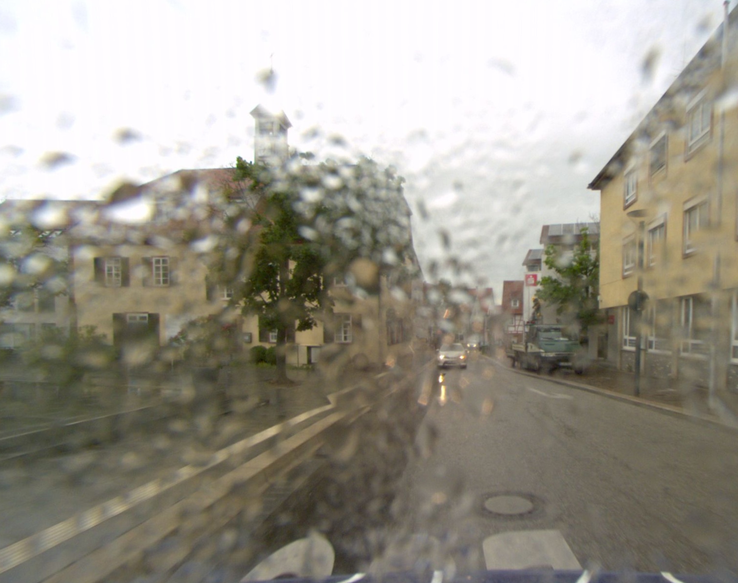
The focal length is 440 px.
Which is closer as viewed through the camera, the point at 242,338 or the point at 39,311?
the point at 242,338

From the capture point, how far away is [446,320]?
69471mm

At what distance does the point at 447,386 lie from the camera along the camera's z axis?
51.8 feet

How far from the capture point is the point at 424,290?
7347cm

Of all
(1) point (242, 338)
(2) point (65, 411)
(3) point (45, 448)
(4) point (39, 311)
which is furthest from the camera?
(4) point (39, 311)

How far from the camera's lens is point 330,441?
25.1 ft

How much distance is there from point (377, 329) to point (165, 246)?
12.5 m

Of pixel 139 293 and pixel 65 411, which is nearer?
pixel 65 411

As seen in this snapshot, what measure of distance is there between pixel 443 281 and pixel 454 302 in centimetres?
367

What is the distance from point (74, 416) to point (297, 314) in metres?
6.11

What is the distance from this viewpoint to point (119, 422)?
7.84 metres

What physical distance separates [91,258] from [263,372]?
38.2 ft

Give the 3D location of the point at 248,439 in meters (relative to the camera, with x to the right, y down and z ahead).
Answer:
(-1.96, 2.46, 7.47)

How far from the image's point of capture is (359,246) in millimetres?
12588

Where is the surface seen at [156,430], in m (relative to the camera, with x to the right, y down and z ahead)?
(-3.58, 2.42, 8.03)

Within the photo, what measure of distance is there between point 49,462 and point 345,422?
446 cm

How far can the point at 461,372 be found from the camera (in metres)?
21.7

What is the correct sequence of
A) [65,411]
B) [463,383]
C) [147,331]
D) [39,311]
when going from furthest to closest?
[39,311] > [147,331] > [463,383] > [65,411]

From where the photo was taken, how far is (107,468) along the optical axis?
19.5 feet

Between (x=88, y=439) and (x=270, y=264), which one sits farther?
(x=270, y=264)

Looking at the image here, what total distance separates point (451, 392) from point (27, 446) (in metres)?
10.4

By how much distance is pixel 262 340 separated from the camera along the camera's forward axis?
79.8 ft

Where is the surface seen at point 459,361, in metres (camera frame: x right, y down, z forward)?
(5.42, 4.18, 25.57)
